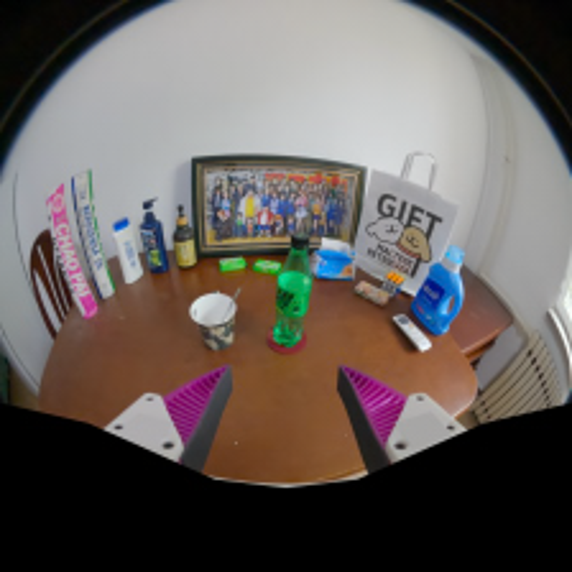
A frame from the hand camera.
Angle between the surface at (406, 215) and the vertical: 2 deg
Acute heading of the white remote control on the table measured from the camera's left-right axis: 73 deg
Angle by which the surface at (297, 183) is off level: 76 deg
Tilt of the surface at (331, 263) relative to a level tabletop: 76 deg
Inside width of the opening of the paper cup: 87mm
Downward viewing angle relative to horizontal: 36 deg
